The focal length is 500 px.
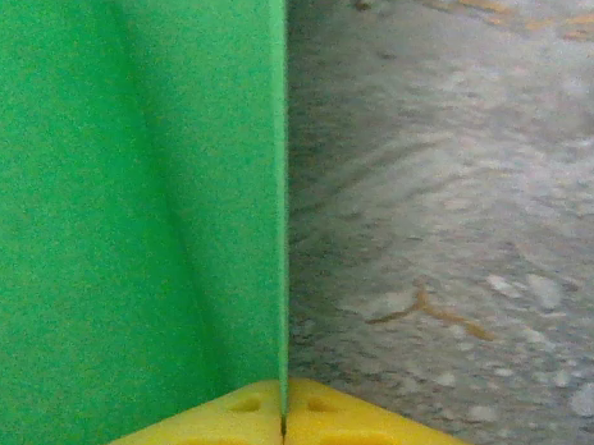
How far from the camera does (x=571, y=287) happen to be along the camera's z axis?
0.241ft

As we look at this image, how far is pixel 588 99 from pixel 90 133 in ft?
0.28

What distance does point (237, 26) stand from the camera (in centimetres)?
9.0

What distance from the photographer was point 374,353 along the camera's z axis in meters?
0.09

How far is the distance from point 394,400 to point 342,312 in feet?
0.06

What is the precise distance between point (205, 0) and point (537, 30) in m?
0.06

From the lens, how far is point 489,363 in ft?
0.27

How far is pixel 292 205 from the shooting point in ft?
0.32

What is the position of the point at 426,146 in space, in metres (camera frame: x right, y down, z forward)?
(0.021, -0.012, 0.082)

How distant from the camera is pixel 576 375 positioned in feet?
0.25

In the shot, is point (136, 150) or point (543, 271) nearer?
point (543, 271)

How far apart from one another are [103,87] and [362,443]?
82 millimetres

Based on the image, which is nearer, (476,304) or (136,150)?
(476,304)

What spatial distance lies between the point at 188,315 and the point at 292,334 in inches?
0.93

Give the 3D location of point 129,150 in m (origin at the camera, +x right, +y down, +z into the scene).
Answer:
(-0.035, -0.015, 0.105)

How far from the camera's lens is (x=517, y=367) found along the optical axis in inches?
3.14

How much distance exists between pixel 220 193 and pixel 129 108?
2.8 centimetres

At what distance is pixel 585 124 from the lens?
0.07 meters

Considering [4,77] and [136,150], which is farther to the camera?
[136,150]

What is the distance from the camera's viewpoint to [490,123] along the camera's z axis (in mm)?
76

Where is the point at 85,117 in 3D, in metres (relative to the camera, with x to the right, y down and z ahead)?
(-0.041, -0.021, 0.096)
